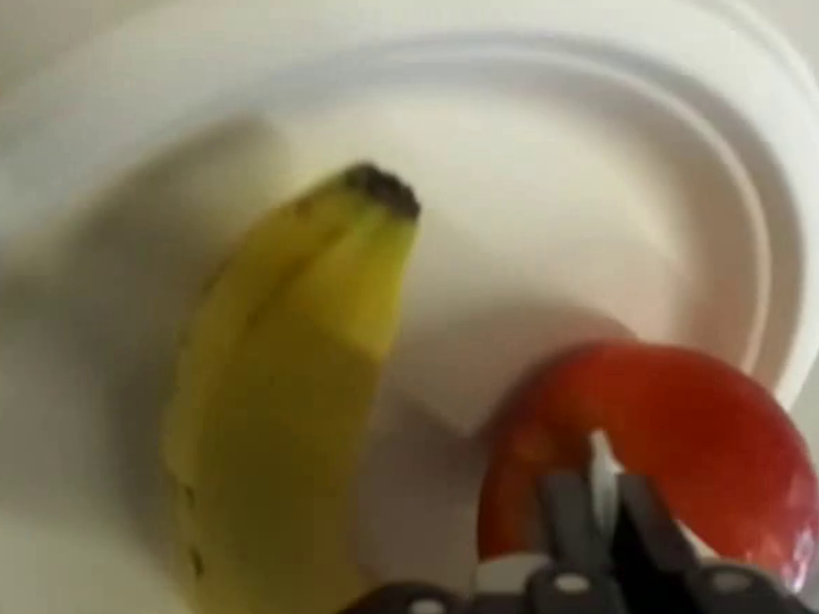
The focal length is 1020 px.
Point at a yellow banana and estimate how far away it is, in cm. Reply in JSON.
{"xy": [294, 321], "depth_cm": 15.5}
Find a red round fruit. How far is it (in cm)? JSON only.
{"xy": [701, 432], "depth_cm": 19.8}
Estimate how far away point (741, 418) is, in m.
0.201
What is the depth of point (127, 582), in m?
0.232
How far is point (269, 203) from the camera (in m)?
0.172
